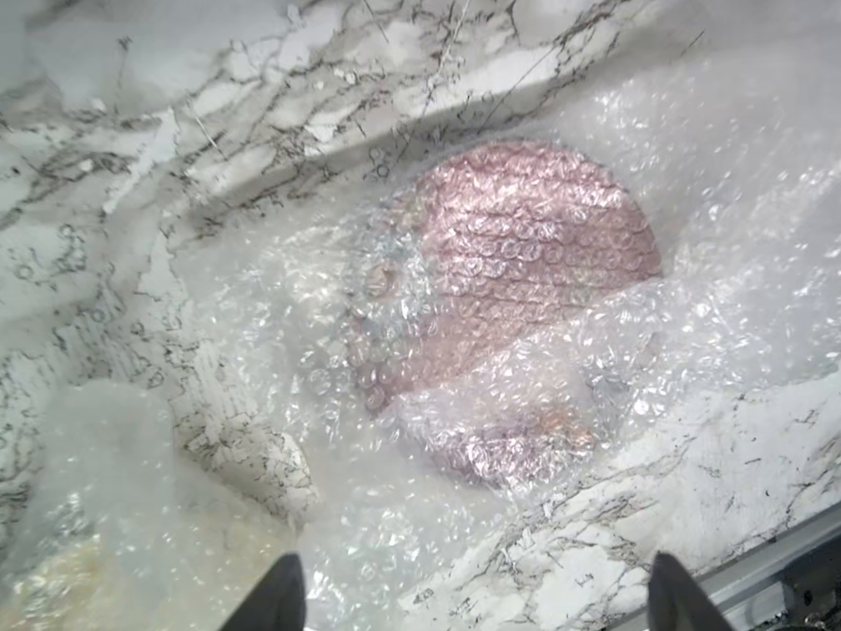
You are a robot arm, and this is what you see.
- The cream plate near (54, 621): offset from the fingertips, in the hand frame? Use a full sentence.
- In the end effector's own frame, reaching the cream plate near (54, 621) takes a move of 164 mm left, 131 mm down and 77 mm forward.
- Relative to where the hand is now, is the dark red plate near (512, 293) left or right? Use a full sentence.
- With respect to the fingers, the dark red plate near (512, 293) is located on the right.
- Estimate the camera's range to the dark red plate near (512, 293). Use a full sentence.
- Seen from the camera, the dark red plate near (512, 293) lies at a depth of 283 mm.
